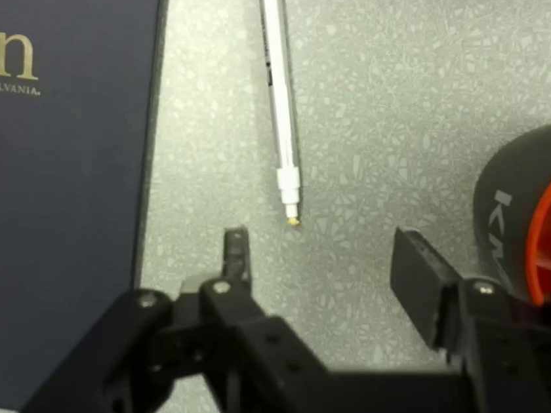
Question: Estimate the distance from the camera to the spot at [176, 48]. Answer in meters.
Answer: 0.237 metres

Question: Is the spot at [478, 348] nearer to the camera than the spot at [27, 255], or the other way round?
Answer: the spot at [478, 348]

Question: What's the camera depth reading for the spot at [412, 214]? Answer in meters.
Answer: 0.244 metres

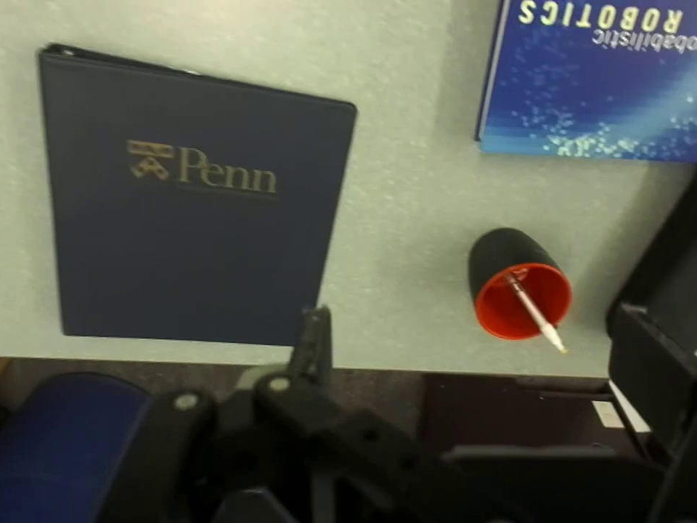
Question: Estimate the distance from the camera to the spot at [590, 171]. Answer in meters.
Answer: 0.515 metres

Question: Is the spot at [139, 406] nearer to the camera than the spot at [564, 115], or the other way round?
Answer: the spot at [564, 115]

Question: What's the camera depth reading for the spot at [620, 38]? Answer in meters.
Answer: 0.418 metres

